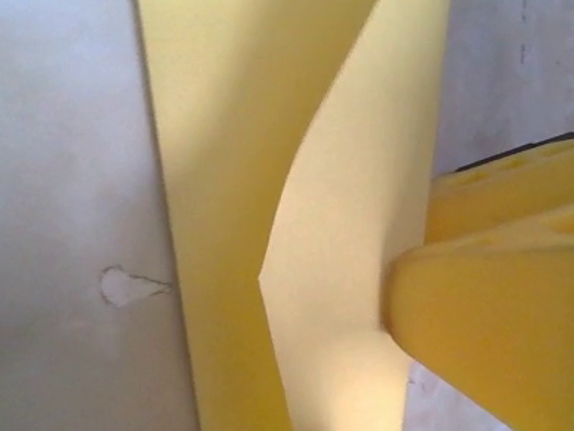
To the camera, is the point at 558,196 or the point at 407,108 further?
the point at 558,196

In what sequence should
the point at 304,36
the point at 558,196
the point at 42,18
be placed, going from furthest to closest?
1. the point at 558,196
2. the point at 304,36
3. the point at 42,18

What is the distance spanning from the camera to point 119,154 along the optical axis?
0.083 meters

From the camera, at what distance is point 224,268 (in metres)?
0.091

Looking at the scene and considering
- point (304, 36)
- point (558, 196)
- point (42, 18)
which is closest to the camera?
point (42, 18)

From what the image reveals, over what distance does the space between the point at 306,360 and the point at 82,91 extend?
0.048 m

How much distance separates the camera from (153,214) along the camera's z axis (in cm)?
8.7

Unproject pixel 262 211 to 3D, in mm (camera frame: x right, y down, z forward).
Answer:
(-4, -1, 92)

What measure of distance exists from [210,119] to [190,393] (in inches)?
1.68

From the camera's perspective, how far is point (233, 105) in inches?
3.57

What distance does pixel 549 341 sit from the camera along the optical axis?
0.074 meters

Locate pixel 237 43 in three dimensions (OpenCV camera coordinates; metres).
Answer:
(-0.007, -0.026, 0.091)

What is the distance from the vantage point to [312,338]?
0.086 metres

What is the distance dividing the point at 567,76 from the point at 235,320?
199 mm

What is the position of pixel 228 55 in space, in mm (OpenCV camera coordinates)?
(-9, -24, 90)

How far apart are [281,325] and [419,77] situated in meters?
0.047

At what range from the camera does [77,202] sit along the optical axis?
3.07 inches

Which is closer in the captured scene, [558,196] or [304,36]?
[304,36]

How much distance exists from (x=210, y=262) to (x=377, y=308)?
0.028 metres

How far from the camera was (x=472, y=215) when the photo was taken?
0.415 feet

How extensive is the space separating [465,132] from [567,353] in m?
0.102

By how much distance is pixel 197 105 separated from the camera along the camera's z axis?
8.8 cm
